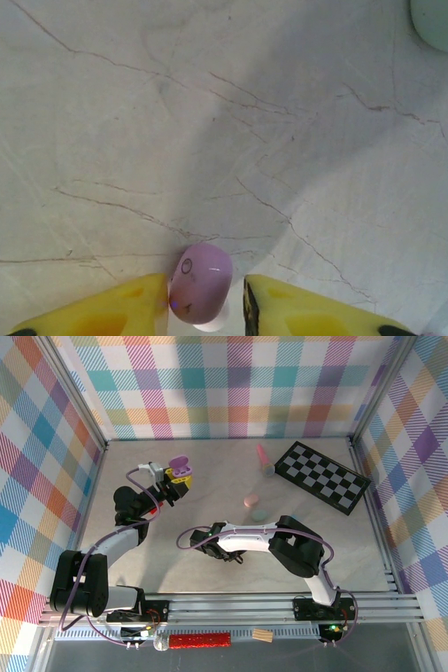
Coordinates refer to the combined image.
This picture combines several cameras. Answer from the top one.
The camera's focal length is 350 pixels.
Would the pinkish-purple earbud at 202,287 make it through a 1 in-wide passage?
yes
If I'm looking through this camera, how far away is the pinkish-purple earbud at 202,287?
I'd estimate 3.5 in.
